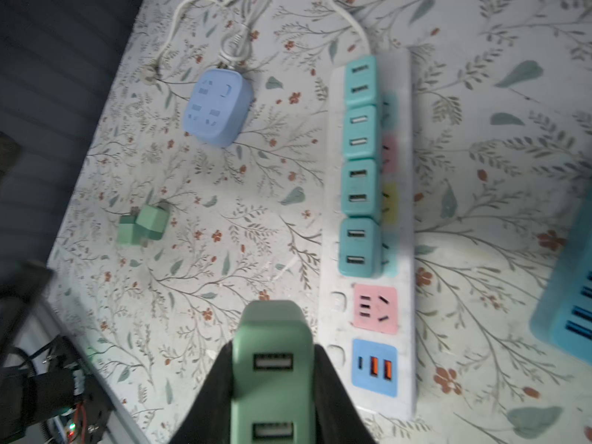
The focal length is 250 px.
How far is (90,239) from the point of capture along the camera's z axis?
18.48 inches

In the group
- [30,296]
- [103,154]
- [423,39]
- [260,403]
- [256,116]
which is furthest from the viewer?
[103,154]

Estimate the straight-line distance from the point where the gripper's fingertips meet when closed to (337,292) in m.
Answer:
0.142

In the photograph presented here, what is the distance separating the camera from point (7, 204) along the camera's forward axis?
469mm

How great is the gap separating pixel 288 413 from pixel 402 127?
22.7 cm

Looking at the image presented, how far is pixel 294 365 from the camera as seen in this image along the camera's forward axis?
0.077 m

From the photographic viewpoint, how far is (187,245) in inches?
14.00

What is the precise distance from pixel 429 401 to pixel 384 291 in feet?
0.293

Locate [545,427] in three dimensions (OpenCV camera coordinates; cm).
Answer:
(16.8, 13.0, 18.9)

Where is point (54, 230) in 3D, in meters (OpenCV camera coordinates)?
(-0.580, 0.020, 0.548)

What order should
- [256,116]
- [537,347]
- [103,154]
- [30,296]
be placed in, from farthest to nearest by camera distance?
[103,154], [256,116], [537,347], [30,296]

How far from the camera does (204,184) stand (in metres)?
0.364

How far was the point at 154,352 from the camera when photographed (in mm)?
346

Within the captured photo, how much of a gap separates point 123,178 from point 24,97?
0.263 metres

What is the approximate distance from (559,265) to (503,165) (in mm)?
79

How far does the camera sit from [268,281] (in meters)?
0.293

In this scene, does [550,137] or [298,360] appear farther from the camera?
[550,137]

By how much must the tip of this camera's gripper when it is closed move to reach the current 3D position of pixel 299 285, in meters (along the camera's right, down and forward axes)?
(0.012, 0.017, 0.181)

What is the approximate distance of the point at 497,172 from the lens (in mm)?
224

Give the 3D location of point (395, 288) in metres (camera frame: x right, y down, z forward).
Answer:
(0.080, 0.050, 0.212)

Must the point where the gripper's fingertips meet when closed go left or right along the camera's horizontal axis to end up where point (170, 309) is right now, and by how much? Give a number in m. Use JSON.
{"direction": "left", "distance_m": 0.172}

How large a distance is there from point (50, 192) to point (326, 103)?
645mm

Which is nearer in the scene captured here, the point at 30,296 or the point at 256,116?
the point at 30,296

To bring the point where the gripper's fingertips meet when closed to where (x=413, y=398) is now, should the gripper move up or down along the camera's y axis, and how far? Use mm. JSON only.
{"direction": "down", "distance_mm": 74}

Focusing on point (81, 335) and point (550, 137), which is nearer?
point (550, 137)

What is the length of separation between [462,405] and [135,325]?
1.361ft

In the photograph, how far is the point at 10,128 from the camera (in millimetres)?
445
